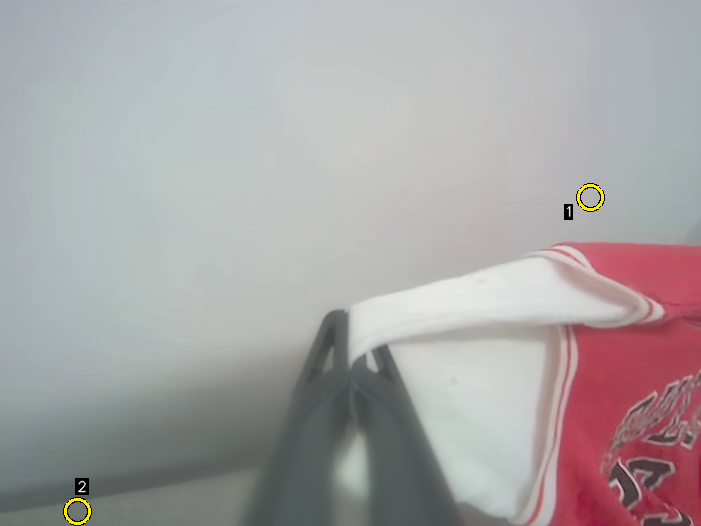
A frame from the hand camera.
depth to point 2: 24.1 cm
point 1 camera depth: 38.8 cm
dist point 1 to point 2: 49.1 cm
